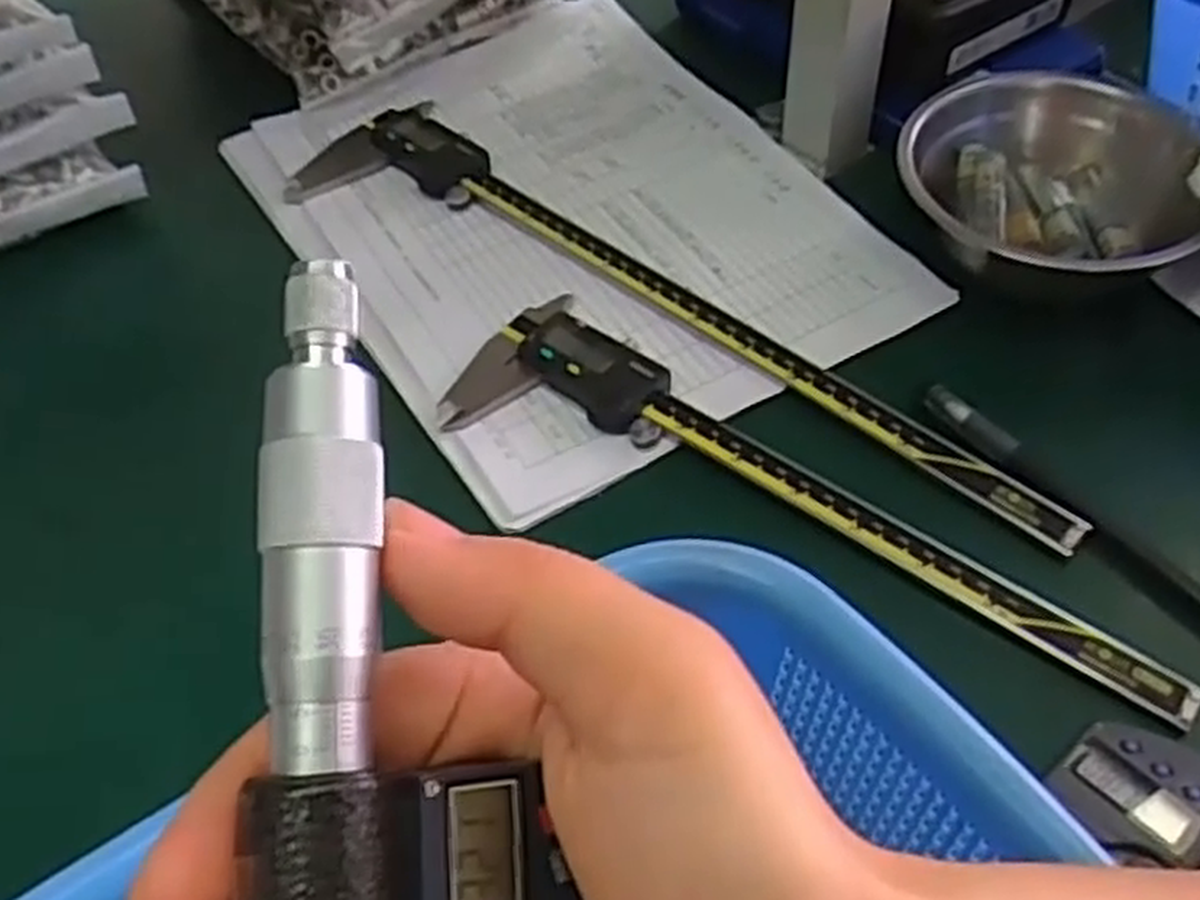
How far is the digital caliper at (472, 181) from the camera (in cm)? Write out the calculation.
Edge pixels: (307, 160), (1093, 526)
Real size ≈ 36.9 cm
Size in pixels = √((1093 − 307)² + (526 − 160)²) = 867 px
Focal length ≈ 1080 px
Distance = focal length × real size / size in pixels = 1080 × 36.9 / 867 = 46.0 cm
